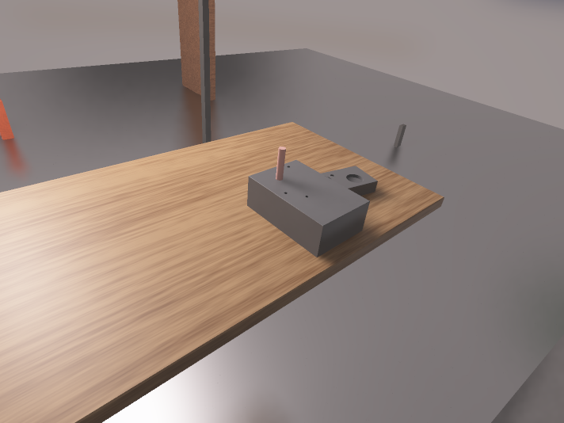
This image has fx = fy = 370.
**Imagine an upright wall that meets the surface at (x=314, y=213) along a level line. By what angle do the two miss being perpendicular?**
0°

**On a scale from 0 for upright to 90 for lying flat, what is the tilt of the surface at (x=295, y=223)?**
0°

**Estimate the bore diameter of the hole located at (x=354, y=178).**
4.1 cm

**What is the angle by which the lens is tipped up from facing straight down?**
56°

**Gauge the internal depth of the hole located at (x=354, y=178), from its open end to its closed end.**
0.8 cm

